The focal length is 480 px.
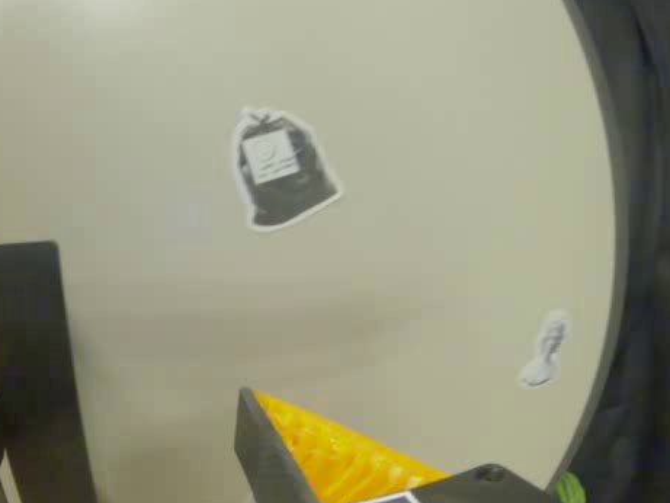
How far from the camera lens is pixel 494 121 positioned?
0.203m

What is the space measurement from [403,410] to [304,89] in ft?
0.490

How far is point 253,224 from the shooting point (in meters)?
0.161

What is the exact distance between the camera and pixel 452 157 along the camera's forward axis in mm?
193

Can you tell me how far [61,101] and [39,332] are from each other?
0.301 feet

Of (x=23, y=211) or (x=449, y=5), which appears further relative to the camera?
(x=449, y=5)

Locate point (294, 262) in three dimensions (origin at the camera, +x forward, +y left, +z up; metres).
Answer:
(0.167, 0.014, -0.004)

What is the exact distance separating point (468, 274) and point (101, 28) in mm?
181

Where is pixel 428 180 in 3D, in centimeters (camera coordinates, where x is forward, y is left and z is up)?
(18.8, -3.9, 3.0)

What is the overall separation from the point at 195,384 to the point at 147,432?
2.7cm

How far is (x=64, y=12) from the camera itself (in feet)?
0.431

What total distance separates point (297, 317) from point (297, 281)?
15 millimetres

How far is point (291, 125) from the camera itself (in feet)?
0.542

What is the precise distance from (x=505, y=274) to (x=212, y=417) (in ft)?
0.455

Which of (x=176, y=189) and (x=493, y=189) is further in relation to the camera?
(x=493, y=189)

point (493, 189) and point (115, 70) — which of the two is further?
point (493, 189)

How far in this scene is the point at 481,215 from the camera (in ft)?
0.655

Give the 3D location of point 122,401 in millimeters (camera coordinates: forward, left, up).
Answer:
(146, 68, -62)

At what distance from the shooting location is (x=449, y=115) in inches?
7.57

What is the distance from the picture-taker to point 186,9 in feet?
0.489

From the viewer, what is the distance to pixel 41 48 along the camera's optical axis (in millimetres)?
129
